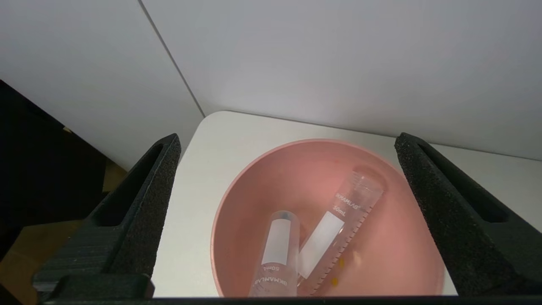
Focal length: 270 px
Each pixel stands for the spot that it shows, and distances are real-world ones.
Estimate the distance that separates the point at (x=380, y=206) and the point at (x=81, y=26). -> 33.8 cm
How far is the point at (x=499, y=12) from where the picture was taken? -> 16.2 cm
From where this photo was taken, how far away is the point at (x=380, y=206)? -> 21.7 cm
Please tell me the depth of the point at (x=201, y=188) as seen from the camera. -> 30.6 cm
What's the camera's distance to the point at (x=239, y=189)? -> 21.5 cm
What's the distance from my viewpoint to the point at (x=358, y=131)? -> 30.4 cm
